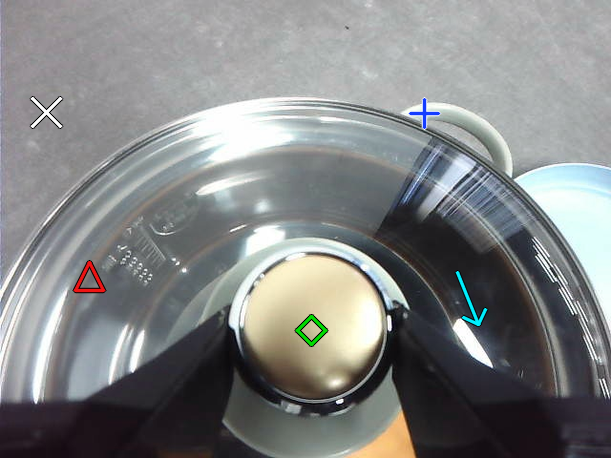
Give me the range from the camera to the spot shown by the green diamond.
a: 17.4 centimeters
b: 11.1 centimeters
b
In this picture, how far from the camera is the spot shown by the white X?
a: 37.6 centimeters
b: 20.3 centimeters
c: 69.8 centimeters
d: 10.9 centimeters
a
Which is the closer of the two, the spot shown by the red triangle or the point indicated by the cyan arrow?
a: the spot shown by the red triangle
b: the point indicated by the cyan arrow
a
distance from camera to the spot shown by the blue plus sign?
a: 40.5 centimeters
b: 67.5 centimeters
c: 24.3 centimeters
c
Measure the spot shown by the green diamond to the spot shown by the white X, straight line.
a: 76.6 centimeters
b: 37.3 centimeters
b
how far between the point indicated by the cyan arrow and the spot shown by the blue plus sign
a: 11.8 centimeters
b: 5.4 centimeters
a
